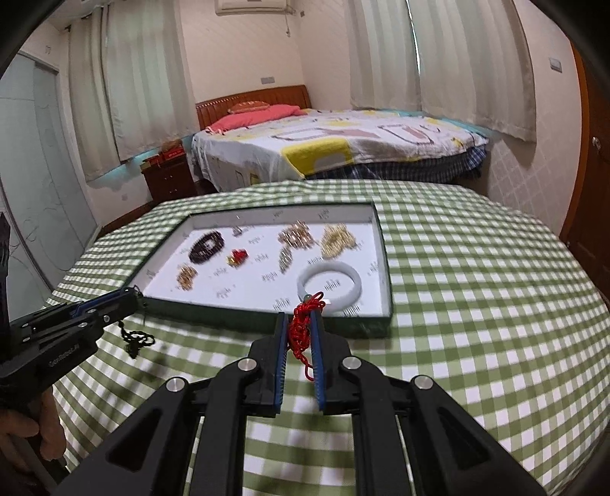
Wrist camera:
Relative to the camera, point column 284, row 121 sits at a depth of 154.4 cm.
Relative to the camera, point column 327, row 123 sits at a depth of 106.1 cm.
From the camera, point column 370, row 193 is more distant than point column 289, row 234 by 15.3 cm.
